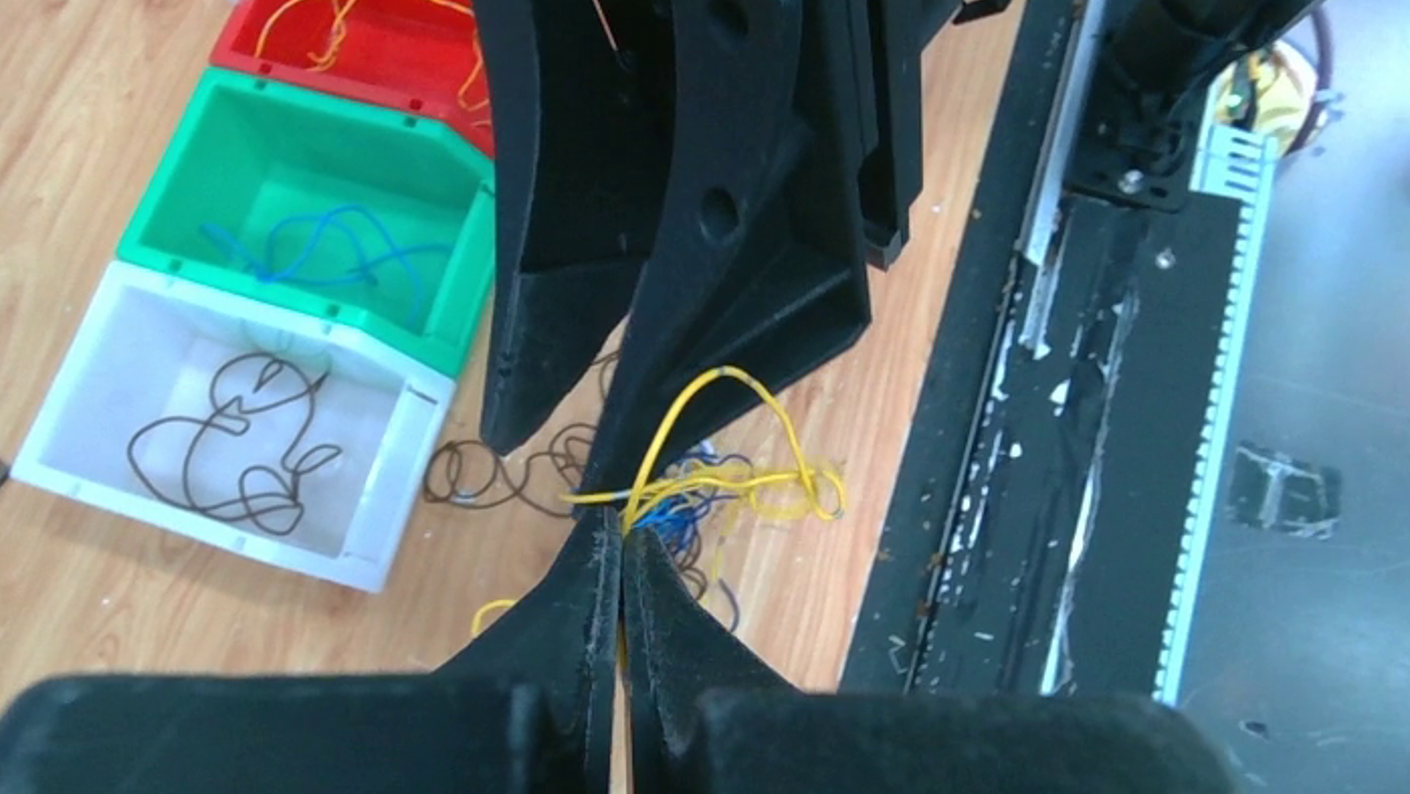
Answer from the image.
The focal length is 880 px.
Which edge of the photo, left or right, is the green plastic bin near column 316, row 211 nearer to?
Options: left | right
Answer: left
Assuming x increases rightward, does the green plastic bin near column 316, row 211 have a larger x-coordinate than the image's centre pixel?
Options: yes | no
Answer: no
